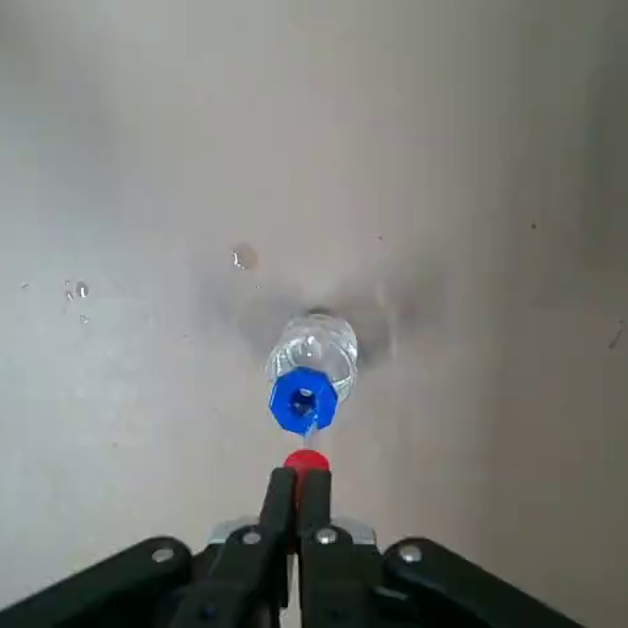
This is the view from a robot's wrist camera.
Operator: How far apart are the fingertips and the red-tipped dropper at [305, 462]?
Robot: 10mm.
